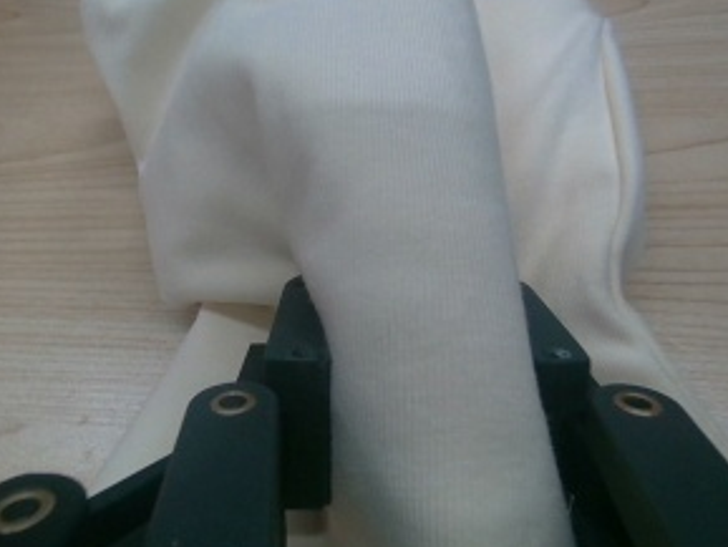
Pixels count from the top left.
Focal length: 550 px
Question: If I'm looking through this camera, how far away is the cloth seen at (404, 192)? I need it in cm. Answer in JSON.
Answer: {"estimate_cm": 7.5}

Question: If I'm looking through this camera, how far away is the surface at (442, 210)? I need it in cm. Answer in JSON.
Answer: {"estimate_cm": 7.4}

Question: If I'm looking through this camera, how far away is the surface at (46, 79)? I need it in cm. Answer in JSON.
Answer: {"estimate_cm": 18.2}

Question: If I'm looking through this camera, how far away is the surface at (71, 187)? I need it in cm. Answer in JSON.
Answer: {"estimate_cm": 15.4}

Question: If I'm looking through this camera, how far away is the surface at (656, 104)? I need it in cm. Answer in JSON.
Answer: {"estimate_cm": 16.1}

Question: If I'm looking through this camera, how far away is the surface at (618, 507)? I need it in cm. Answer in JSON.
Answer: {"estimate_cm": 6.0}

